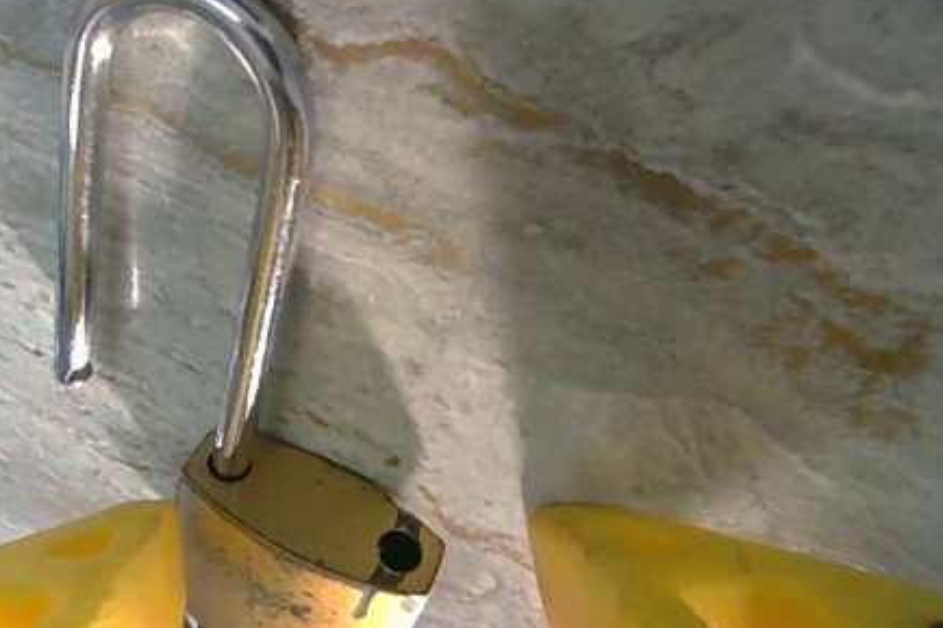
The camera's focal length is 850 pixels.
The gripper needs to line up with the padlock; what side-to-side move does that take?
Answer: 7 millimeters to the left
Give the depth of the padlock relative to the camera.
Answer: 89 millimeters
